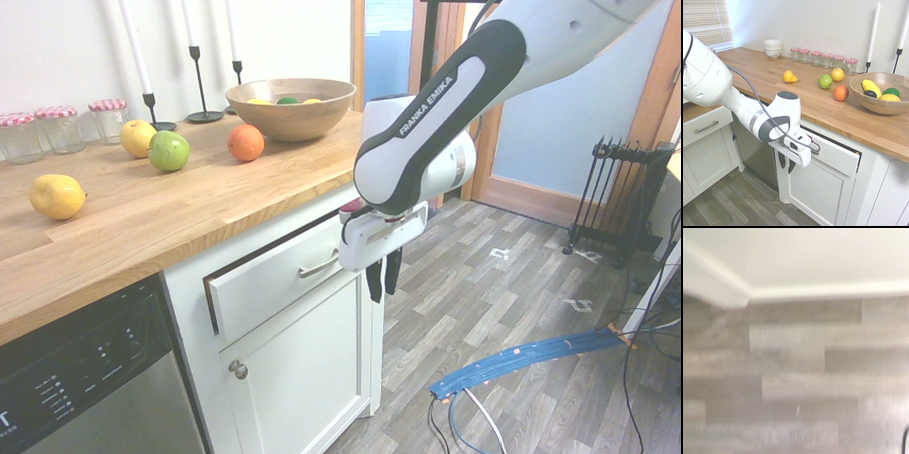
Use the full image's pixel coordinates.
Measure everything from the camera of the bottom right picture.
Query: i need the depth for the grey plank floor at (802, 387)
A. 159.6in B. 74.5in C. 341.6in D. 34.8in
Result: D
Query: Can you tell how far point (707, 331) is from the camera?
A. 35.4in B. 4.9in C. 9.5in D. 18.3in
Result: A
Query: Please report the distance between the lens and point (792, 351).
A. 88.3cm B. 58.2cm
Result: A
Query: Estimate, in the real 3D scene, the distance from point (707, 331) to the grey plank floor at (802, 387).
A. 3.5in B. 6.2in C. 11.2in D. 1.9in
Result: C
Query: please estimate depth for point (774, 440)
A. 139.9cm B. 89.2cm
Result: B
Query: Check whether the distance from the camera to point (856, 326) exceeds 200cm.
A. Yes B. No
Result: B
